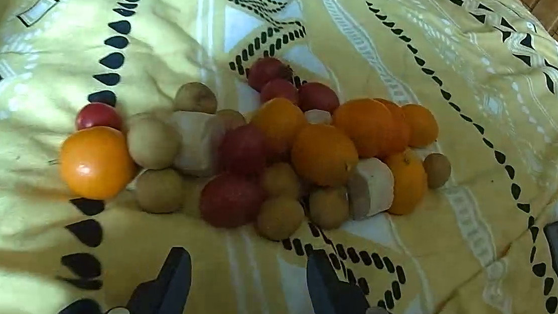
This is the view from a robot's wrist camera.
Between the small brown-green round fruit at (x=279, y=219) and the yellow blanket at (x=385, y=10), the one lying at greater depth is the yellow blanket.
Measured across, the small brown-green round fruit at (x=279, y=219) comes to 2.1 cm.
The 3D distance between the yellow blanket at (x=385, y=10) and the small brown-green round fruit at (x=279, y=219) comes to 36.1 cm.
